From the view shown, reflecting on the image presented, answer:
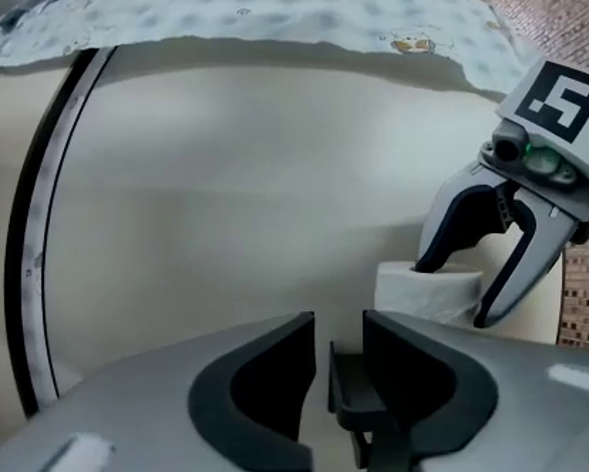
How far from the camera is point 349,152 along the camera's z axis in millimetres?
238

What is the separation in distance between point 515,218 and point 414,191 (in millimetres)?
122

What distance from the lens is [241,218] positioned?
244 mm

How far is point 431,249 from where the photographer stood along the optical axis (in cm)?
15.3

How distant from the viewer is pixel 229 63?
264 mm

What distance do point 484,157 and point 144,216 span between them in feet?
1.24

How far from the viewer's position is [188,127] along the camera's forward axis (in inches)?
10.27

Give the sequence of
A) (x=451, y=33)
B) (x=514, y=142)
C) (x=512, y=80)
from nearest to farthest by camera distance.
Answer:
(x=514, y=142), (x=512, y=80), (x=451, y=33)

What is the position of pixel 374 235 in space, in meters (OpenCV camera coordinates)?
(0.089, 0.000, 0.228)

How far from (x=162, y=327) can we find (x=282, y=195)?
21.5cm

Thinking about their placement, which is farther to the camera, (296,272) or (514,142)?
(296,272)

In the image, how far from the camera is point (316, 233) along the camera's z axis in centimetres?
23.4

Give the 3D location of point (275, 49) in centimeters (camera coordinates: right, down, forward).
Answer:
(-4.2, -27.9, 25.9)

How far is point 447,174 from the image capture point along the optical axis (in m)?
0.22

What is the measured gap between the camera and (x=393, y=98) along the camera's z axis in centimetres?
23.8

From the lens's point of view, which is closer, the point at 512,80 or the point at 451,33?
the point at 512,80

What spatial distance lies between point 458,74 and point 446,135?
13.2 cm

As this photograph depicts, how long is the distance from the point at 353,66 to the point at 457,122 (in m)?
0.18

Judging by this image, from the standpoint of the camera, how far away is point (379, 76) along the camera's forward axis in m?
0.24

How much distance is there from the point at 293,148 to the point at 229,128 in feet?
0.29

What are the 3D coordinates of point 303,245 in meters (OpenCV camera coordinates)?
(0.010, 0.010, 0.235)

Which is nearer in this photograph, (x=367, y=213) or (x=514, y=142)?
(x=514, y=142)

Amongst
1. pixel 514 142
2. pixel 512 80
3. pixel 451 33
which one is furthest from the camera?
pixel 451 33
